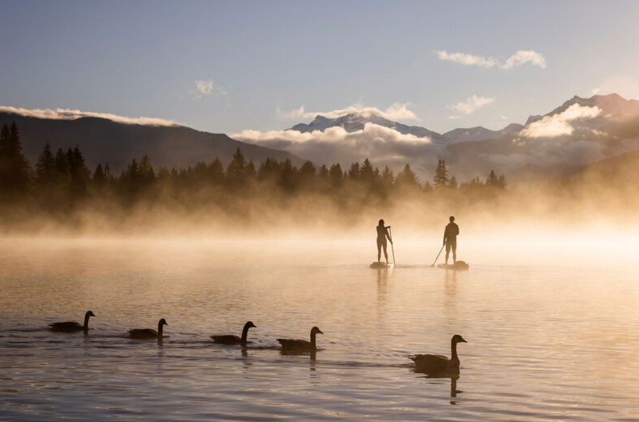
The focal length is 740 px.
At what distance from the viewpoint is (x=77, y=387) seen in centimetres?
1601

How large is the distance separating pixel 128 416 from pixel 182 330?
11.3m

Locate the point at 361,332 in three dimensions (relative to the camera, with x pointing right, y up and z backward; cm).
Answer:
(137, -400, -2421)

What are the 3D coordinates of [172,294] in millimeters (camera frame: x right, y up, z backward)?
(-7271, -4135, -36867)

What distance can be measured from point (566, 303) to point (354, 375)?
19194mm

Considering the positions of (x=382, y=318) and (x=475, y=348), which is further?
(x=382, y=318)

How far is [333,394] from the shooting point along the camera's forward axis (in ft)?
50.8

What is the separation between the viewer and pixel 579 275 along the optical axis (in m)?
51.9

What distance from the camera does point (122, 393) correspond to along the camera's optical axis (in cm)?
1553

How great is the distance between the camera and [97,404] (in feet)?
47.4

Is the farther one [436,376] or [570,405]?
[436,376]

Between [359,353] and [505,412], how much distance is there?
707 centimetres

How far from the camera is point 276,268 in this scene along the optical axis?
5665cm

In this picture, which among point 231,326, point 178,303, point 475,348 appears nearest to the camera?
point 475,348

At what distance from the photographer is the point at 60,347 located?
2138 cm

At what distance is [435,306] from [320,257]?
1719 inches

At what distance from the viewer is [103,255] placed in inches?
3119

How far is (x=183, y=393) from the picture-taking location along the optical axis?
15.5m

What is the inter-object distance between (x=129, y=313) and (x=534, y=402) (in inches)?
733

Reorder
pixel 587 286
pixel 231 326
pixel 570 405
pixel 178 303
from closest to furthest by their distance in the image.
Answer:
1. pixel 570 405
2. pixel 231 326
3. pixel 178 303
4. pixel 587 286

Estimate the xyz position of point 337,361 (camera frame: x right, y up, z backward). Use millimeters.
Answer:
(476, -3958, -19424)

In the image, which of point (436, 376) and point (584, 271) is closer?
point (436, 376)

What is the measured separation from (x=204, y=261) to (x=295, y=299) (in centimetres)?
3359
